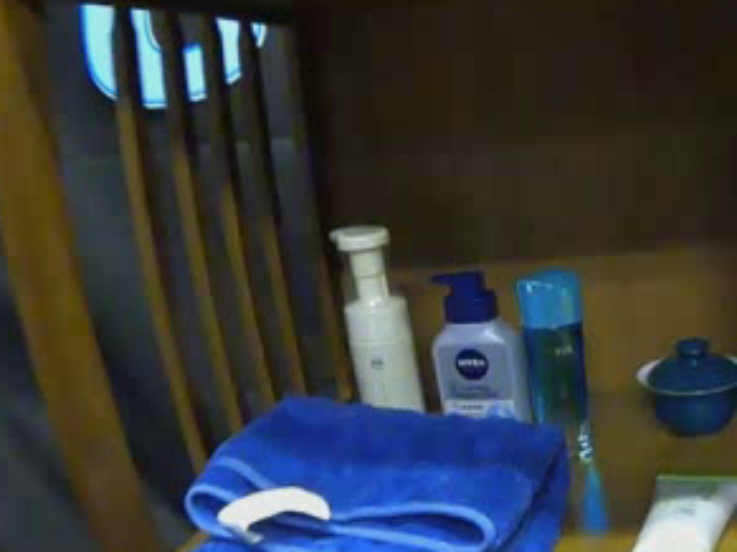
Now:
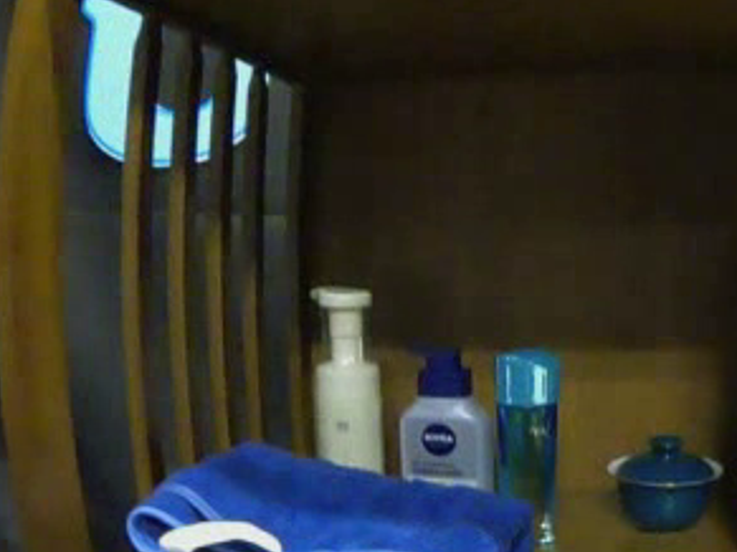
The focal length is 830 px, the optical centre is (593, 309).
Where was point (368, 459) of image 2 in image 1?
[405, 395]
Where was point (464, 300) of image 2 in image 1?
[483, 214]
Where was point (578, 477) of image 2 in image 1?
[612, 380]
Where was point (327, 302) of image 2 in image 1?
[346, 245]
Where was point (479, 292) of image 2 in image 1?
[497, 205]
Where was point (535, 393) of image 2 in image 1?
[559, 314]
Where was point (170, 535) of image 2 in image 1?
[227, 510]
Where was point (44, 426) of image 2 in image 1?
[88, 419]
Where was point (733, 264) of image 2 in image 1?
out of view
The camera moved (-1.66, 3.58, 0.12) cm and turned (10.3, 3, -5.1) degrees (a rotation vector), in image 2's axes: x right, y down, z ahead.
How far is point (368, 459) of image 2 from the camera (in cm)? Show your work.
Match in image 1: (405, 395)
Lens distortion: too large to triangulate
Depth: about 52.7 cm
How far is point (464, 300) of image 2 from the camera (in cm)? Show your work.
Match in image 1: (483, 214)
Lens distortion: too large to triangulate
Depth: about 64.6 cm
